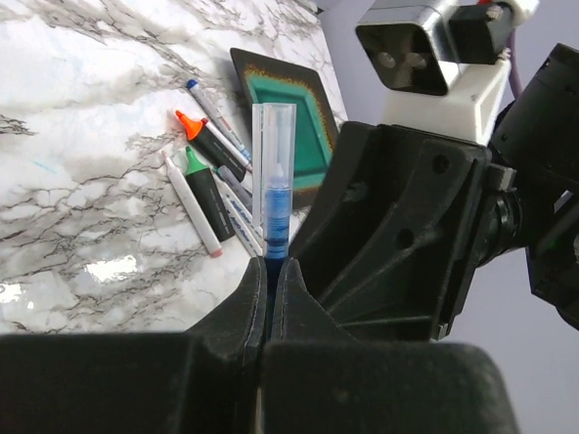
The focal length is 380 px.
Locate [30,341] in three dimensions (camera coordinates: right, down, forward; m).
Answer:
(-0.023, 0.011, 0.034)

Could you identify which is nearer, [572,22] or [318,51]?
[572,22]

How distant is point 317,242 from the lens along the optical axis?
0.18 meters

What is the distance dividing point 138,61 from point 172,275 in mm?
209

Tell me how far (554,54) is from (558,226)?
90 mm

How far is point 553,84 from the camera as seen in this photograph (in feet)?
0.62

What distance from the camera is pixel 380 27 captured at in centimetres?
15.8

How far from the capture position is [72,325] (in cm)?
26.0

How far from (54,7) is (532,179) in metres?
0.38

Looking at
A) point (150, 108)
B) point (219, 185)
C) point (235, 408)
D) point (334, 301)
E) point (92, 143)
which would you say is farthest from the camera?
point (219, 185)

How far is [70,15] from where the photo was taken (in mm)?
326

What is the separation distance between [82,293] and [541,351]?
2.175 feet

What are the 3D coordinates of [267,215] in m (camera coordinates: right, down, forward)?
(-0.008, -0.001, 0.135)

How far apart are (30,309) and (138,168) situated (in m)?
0.14

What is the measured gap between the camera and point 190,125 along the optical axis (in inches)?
15.10

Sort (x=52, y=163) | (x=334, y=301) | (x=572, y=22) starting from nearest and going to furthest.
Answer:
1. (x=334, y=301)
2. (x=52, y=163)
3. (x=572, y=22)

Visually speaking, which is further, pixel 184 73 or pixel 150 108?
pixel 184 73

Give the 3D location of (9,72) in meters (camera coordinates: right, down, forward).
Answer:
(-0.201, -0.103, 0.275)

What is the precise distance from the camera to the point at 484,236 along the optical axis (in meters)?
0.17

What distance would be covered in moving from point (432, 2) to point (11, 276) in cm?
27.7

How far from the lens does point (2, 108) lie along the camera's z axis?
264 millimetres

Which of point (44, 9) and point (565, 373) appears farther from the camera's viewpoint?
point (565, 373)

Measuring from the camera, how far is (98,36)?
34.2 cm
